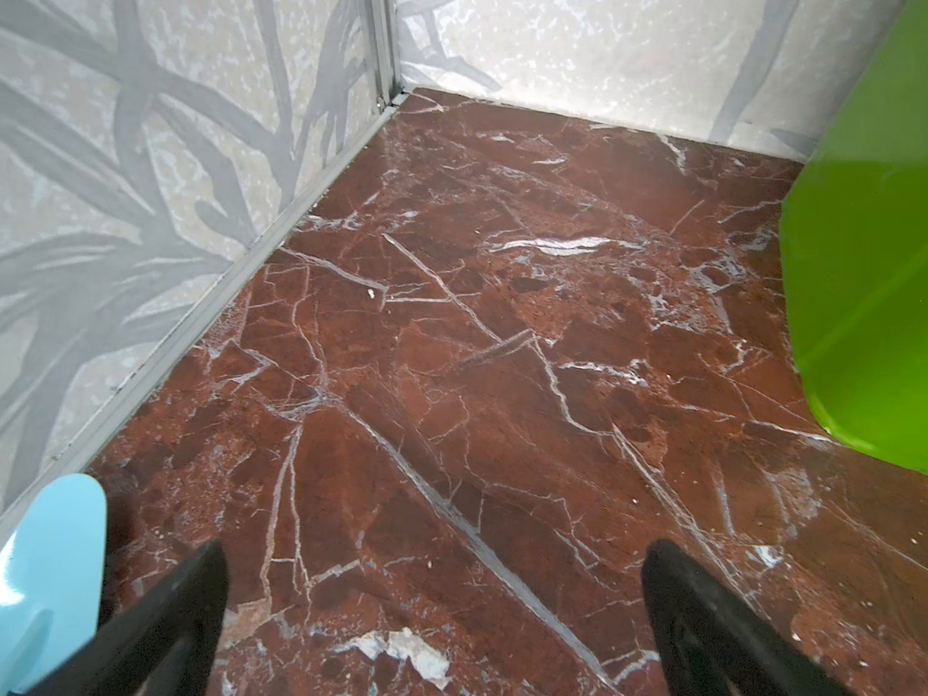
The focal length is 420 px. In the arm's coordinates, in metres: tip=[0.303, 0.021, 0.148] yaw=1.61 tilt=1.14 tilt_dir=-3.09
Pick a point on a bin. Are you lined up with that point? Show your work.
Bin: at (910, 246)
Where the gripper would land if it went straight down: (438, 633)
Error right in the image ≈ 0.237 m
Error up in the image ≈ 0.138 m
Image right, in the arm's axes = (cos(yaw), sin(yaw)) = (cos(1.61), sin(1.61)) = (-0.039, 0.999)
Image up, in the arm's axes = (-sin(yaw), cos(yaw)) = (-0.999, -0.039)
Move = error right * image right + error up * image up = 0.237 * (-0.039, 0.999) + 0.138 * (-0.999, -0.039) = (-0.147, 0.231) m
Target = tip + move = (0.303, 0.021) + (-0.147, 0.231) = (0.156, 0.252) m
Distance to move = sqrt((-0.147)^2 + 0.231^2) = 0.274 m
Lined up (within 0.02 m)? 0.274 >= 0.02, so no
